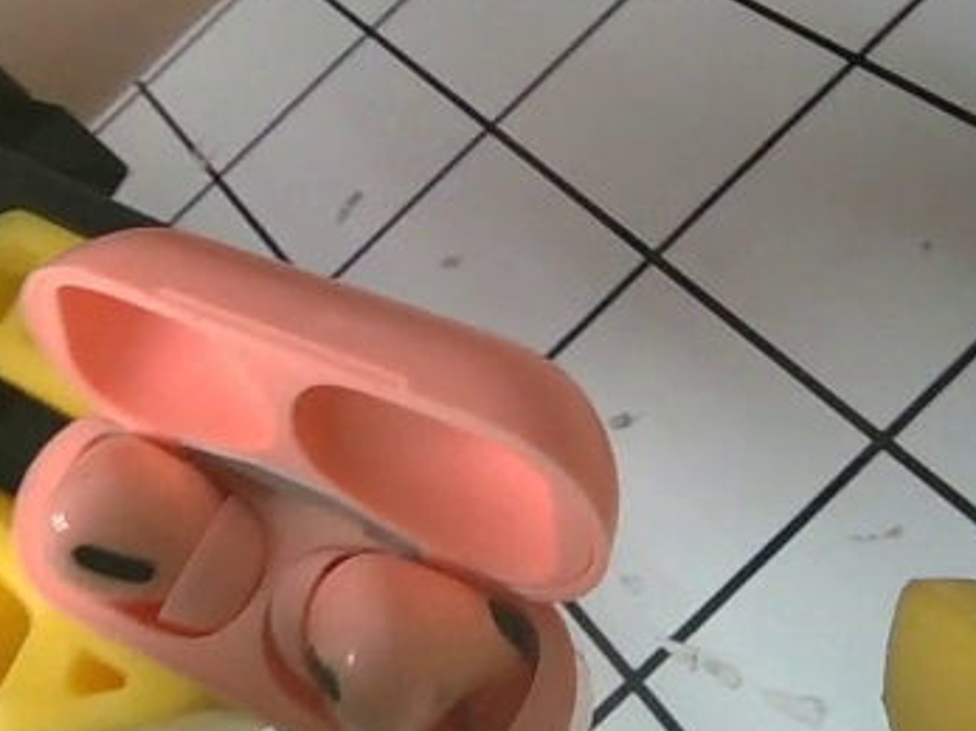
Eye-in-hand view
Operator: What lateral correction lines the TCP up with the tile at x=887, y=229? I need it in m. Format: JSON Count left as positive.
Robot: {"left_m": -0.157}
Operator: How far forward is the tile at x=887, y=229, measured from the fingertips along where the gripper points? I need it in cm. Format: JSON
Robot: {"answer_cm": 25.0}
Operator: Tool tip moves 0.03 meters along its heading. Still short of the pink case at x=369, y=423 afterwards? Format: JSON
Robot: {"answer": false}
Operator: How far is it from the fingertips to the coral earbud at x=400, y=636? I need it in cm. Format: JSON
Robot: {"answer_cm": 0.5}
